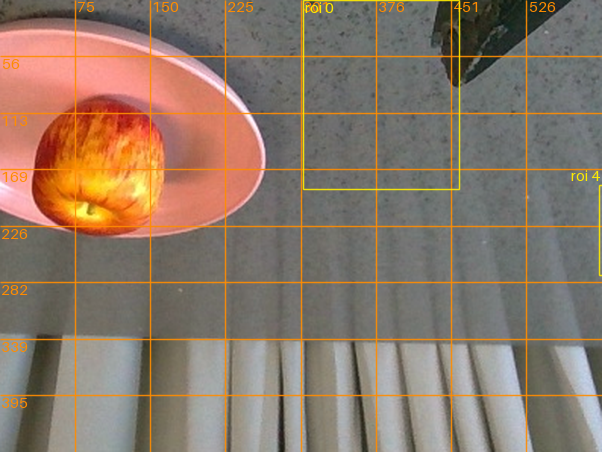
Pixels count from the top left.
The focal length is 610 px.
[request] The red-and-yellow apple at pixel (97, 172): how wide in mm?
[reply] 67 millimeters
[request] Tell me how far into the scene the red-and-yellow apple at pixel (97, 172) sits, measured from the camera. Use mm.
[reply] 298 millimeters
